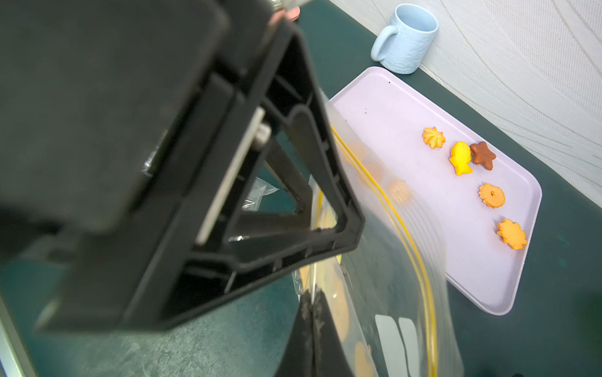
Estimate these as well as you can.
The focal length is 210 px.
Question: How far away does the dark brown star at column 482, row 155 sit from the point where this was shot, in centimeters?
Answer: 37.5 cm

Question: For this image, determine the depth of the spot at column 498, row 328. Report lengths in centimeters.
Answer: 27.6 cm

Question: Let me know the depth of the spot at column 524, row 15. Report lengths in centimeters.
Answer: 34.0 cm

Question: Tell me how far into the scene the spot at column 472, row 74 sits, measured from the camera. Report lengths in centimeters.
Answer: 43.8 cm

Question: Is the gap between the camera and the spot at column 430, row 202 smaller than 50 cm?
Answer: Yes

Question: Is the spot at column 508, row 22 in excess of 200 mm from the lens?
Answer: Yes

